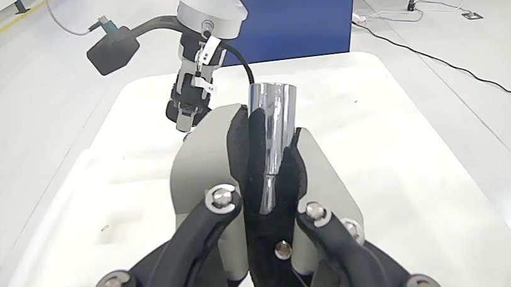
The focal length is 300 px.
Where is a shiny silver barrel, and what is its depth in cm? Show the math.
Position in the image: (274, 98)
Edges: (268, 212), (273, 83)
Size in the image = √((273 − 268)² + (212 − 83)²) = 129 px
True size ≈ 5.3 cm
Depth = focal length × true size / size in the image = 300 × 5.3 / 129 = 12.3 cm
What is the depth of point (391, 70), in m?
1.82
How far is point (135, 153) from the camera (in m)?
0.47
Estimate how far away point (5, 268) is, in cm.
103.5
